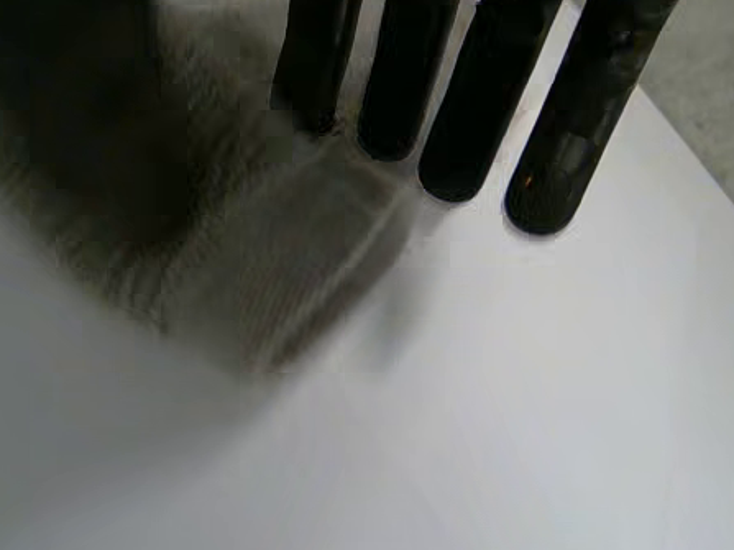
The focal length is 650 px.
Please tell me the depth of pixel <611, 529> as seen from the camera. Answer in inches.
The camera is 8.9 in from pixel <611, 529>.
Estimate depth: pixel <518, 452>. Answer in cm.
Somewhere near 20.6 cm.
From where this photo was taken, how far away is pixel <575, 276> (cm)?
Maybe 27.0 cm.
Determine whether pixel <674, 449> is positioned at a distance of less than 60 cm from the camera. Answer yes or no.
yes
